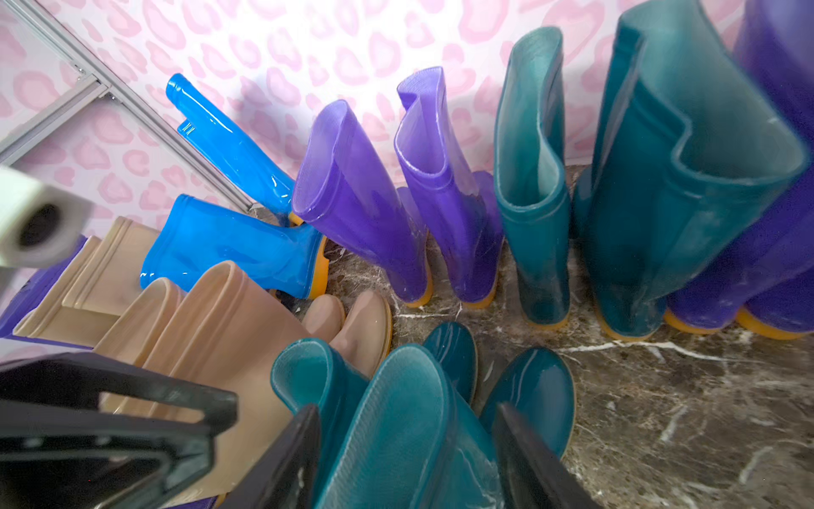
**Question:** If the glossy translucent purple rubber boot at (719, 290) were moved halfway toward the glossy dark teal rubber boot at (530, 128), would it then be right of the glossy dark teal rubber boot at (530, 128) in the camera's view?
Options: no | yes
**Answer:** yes

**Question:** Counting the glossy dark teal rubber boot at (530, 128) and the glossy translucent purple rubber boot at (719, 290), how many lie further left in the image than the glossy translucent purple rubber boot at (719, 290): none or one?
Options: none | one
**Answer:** one

